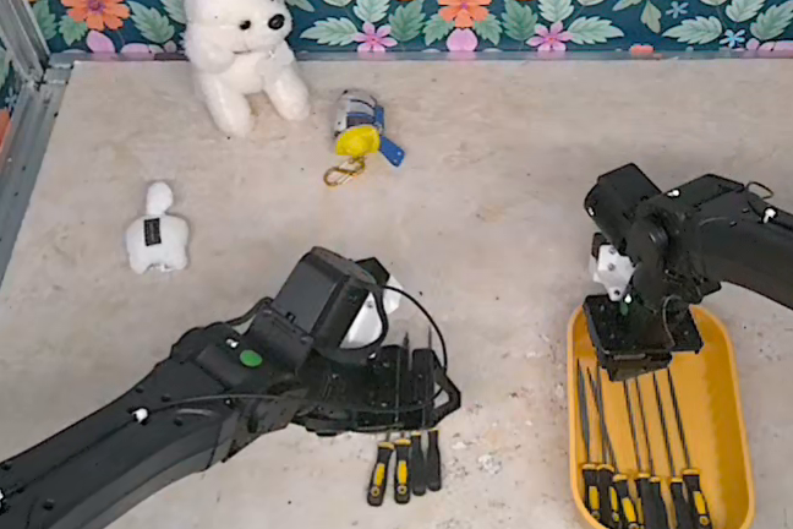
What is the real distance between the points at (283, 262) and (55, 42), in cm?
50.7
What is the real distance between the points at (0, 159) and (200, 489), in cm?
55.8
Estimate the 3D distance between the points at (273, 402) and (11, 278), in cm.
54.4
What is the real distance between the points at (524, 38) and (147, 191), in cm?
54.4
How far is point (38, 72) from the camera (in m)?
1.249
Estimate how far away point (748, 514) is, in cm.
78.8
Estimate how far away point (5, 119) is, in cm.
122.4
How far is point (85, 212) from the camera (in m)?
1.076
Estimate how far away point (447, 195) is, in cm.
109.1
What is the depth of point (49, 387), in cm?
92.6
